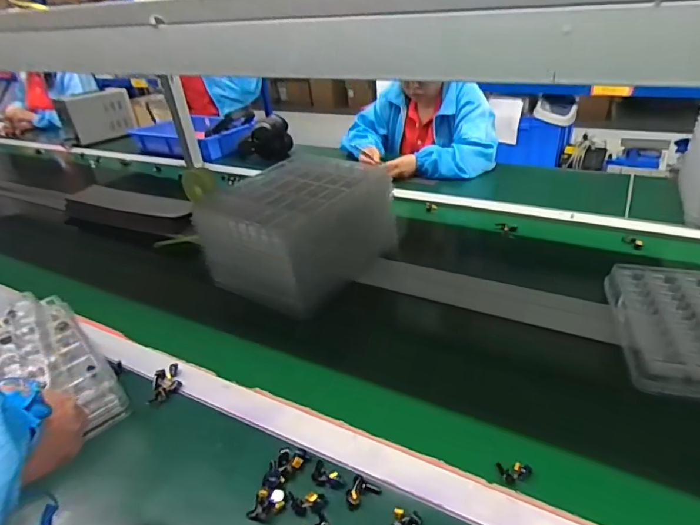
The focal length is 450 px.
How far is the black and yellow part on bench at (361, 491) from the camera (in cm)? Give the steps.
Opposite edges: (369, 482), (351, 510)
Real size ≈ 3.6 cm
Size in the image = √((369 - 351)² + (510 - 482)²) = 33 px
Depth = focal length × real size / size in the image = 450 × 3.6 / 33 = 49.1 cm
